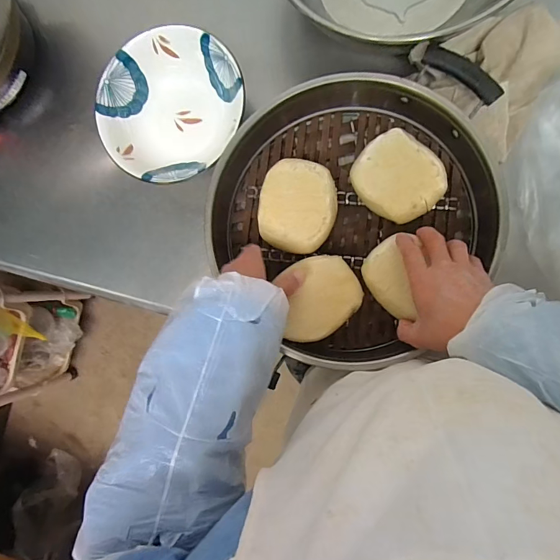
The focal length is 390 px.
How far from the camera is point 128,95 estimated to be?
535 mm

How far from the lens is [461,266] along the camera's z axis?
391mm

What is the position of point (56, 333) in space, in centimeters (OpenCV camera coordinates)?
(-76.1, 18.0, 130.1)

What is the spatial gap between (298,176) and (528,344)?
0.952 ft

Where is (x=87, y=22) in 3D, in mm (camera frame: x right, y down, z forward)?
(-311, -418, 618)

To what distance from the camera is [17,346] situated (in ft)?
3.684

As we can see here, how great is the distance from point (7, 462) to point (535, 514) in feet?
5.893

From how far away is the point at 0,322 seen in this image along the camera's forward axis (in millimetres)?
1098

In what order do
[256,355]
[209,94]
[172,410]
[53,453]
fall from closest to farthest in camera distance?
1. [172,410]
2. [256,355]
3. [209,94]
4. [53,453]

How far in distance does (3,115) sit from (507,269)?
0.777 metres

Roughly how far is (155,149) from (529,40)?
0.486 m

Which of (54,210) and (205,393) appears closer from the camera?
(205,393)

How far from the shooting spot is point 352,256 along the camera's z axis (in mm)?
516

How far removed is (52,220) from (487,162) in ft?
2.030

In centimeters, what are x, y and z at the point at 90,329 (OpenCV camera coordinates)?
(-71.0, 18.5, 144.0)

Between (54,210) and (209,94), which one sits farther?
(54,210)

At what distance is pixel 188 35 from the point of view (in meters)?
0.502

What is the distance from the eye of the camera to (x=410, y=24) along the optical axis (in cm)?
51.8

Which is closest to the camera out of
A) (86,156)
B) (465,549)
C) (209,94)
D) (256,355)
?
(465,549)

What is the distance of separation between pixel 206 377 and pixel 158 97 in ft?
1.397

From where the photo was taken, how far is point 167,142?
0.548m

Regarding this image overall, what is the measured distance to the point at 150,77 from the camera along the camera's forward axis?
1.754 ft

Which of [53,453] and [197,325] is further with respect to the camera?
[53,453]
